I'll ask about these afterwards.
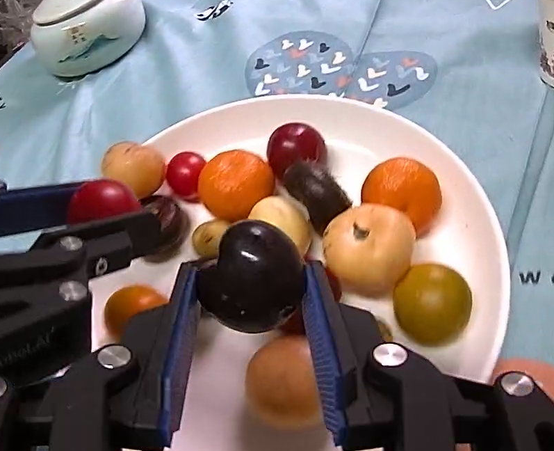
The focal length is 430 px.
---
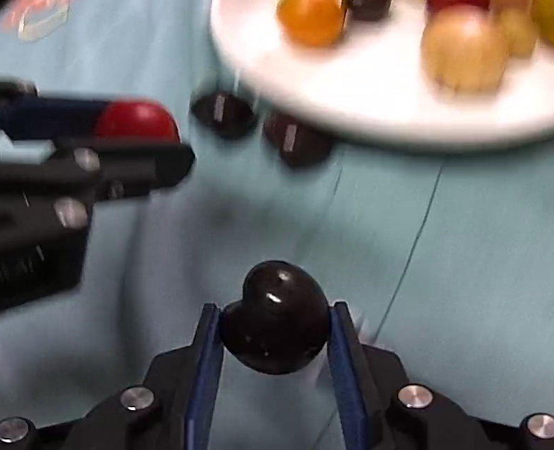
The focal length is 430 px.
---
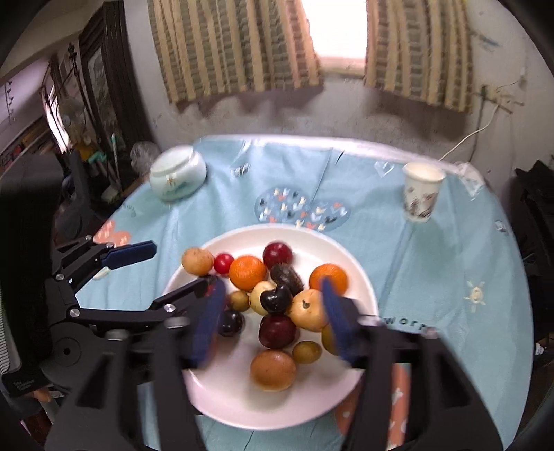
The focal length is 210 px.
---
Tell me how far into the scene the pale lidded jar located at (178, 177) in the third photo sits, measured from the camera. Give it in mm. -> 395 mm.
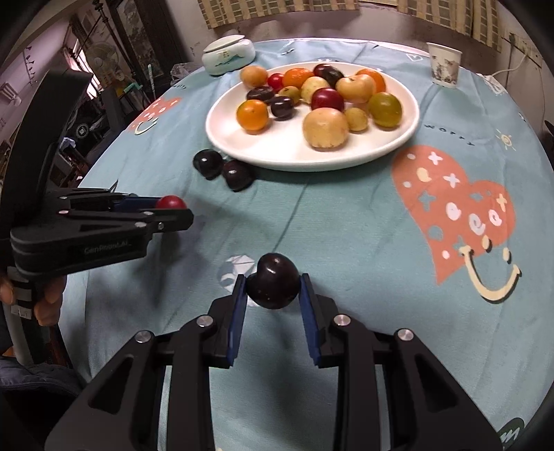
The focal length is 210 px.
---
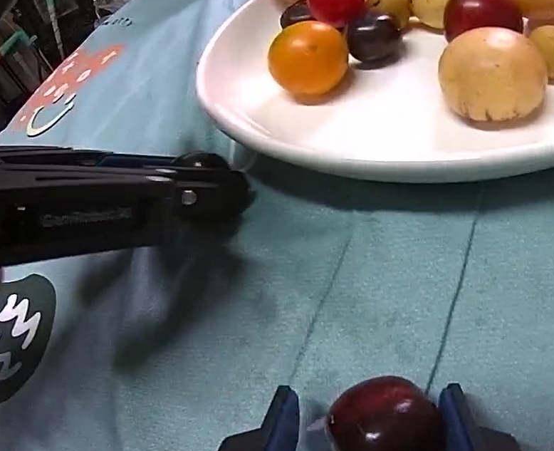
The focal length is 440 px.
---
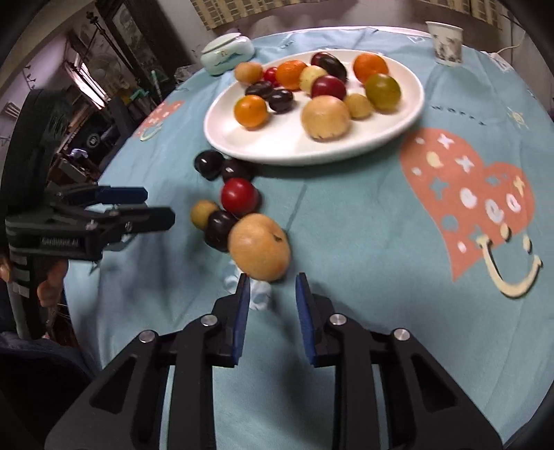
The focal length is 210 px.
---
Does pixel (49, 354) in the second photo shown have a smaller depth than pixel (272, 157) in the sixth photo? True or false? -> False.
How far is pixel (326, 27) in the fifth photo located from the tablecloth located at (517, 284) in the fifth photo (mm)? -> 144 mm.
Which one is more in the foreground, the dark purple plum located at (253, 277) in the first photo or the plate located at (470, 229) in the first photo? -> The dark purple plum.
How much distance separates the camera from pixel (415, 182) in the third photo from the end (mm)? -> 157 mm.
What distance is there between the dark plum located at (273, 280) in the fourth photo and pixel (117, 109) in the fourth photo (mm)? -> 2230 mm.
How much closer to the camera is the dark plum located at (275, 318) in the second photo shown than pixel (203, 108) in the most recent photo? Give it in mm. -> 217 mm.
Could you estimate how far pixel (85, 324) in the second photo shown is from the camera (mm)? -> 189 mm.
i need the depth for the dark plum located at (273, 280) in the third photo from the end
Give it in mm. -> 107 mm.
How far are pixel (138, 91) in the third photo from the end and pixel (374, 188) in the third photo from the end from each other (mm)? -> 1944 mm.
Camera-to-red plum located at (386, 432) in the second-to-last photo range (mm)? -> 95 mm.
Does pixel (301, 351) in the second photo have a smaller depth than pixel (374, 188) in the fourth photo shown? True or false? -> True.
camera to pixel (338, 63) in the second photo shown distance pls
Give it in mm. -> 226 mm.
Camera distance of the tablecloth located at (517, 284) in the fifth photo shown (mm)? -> 123 mm.
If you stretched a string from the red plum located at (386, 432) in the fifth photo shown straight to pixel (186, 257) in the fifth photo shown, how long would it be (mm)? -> 119 mm.
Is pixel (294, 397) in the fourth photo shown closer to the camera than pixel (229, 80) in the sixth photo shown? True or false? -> True.
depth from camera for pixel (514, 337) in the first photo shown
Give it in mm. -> 199 mm.
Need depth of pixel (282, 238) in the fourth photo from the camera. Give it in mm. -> 166 mm.
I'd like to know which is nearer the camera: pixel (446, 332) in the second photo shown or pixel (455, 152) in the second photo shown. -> Pixel (446, 332) in the second photo shown.
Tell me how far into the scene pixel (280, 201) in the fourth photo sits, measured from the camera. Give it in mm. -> 181 mm.
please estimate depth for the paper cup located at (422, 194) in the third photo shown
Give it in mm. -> 264 mm.
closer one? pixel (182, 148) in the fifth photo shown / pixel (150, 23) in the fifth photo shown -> Pixel (182, 148) in the fifth photo shown.
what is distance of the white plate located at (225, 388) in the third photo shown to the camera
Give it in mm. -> 177 mm.
